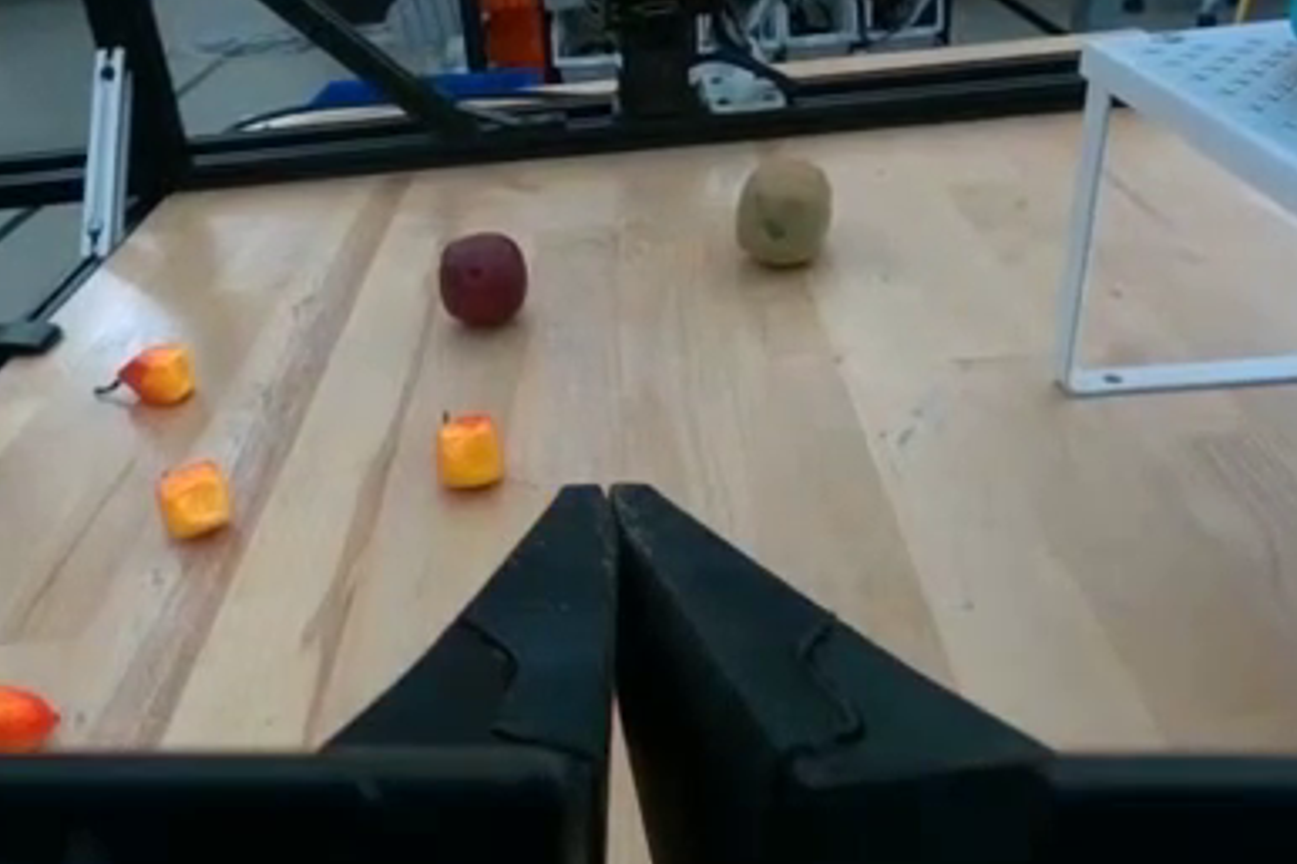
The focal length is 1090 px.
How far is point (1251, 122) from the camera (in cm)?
29.2
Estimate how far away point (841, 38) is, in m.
2.293
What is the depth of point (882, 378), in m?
0.457
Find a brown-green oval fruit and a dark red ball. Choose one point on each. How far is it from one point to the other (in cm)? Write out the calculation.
Brown-green oval fruit: at (784, 203), depth ≈ 54.1 cm
Dark red ball: at (478, 263), depth ≈ 52.3 cm
Offset in the image plane ≈ 15.6 cm
Depth offset = 54.1 - 52.3 = 1.8 cm
Total distance = √(offset in the image plane² + depth offset²) = √(15.6² + 1.8²) = 15.7 cm
